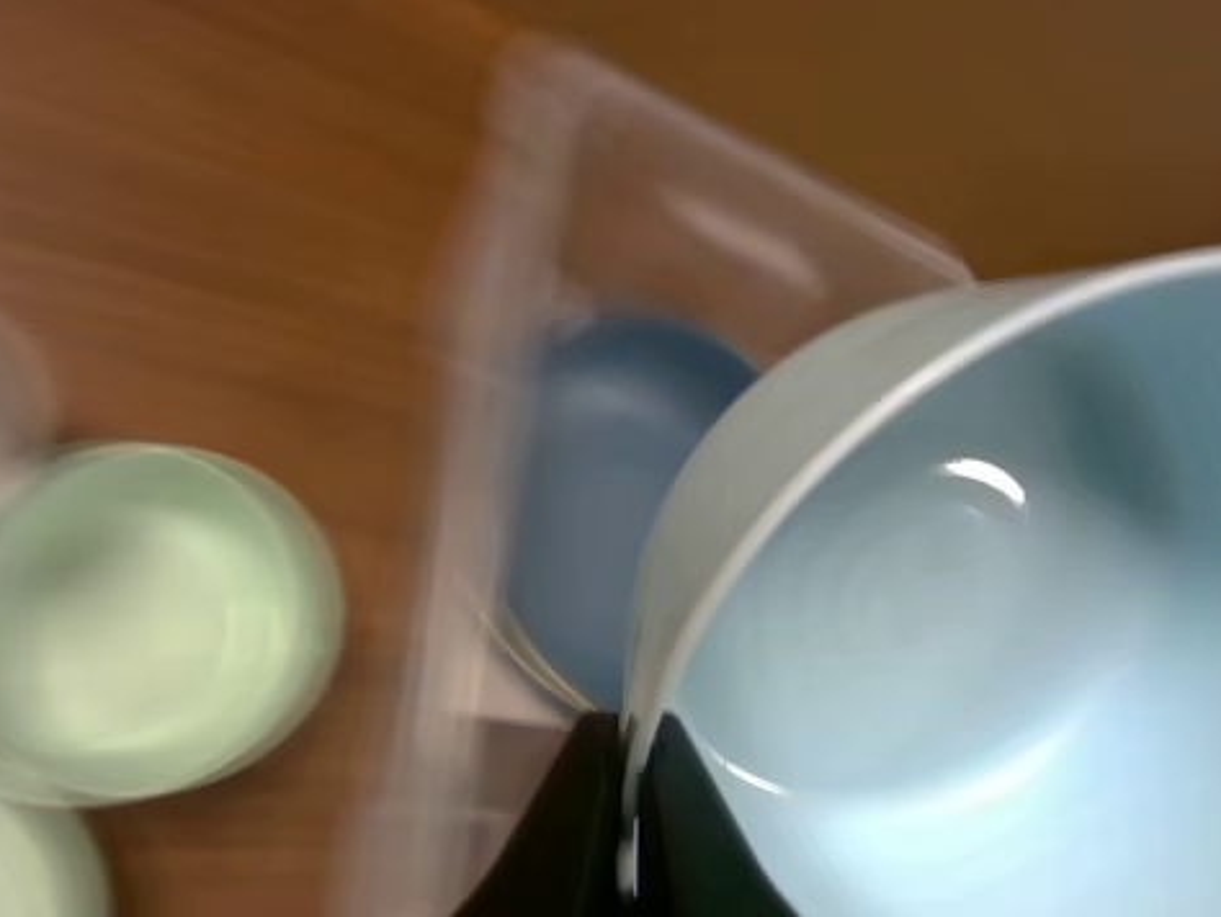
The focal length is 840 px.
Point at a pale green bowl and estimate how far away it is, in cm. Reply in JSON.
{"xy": [109, 634], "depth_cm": 31.4}
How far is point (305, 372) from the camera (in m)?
0.382
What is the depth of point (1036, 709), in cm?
13.9
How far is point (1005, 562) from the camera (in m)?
0.134
